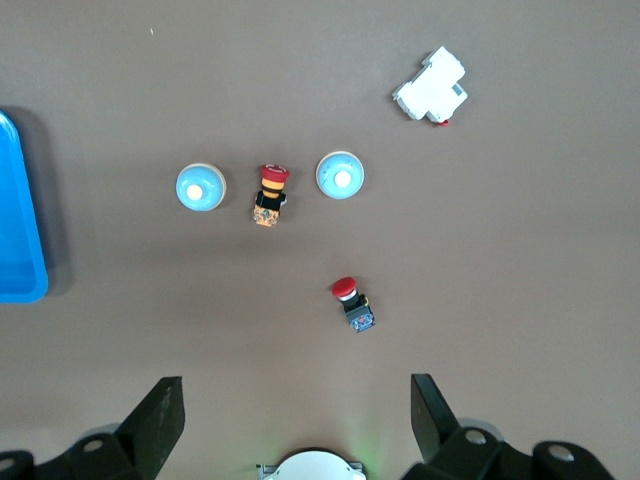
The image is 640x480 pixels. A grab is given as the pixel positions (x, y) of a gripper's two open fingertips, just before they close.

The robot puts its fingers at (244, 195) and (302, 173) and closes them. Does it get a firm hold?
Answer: Yes

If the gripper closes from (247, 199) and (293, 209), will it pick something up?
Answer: Yes

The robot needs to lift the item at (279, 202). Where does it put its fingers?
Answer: [[250, 189], [294, 199]]

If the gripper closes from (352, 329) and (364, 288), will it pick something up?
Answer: Yes

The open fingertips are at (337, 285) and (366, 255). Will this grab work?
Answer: No

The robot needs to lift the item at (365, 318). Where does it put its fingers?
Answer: [[337, 310], [372, 292]]

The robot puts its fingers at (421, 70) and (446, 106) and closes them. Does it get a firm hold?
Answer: No

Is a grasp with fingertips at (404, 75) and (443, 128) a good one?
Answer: Yes

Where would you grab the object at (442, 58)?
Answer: [[413, 59], [453, 116]]

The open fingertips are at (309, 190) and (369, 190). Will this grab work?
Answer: Yes

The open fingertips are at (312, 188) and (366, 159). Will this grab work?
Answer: Yes

